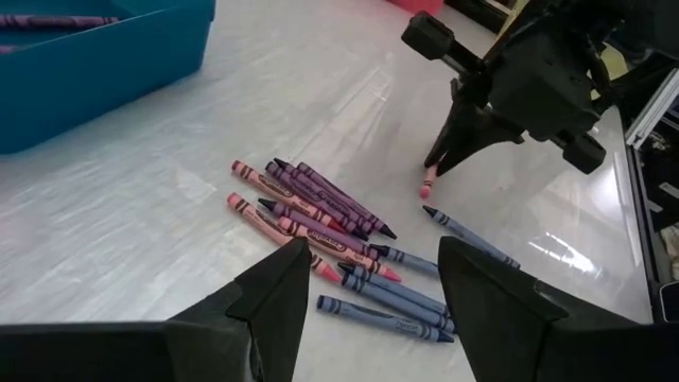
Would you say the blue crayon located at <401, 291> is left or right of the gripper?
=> right
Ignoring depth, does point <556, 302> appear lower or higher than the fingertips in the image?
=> lower
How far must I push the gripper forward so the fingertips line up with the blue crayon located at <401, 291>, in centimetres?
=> 9.1
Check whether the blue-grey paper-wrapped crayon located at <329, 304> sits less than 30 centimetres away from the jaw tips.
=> yep
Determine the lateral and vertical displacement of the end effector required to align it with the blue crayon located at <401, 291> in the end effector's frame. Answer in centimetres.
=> right: 2.8, then down: 7.9
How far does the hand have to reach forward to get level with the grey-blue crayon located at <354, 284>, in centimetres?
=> 8.7
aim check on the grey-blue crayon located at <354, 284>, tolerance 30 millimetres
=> nope
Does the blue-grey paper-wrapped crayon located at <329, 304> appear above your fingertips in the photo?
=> nope
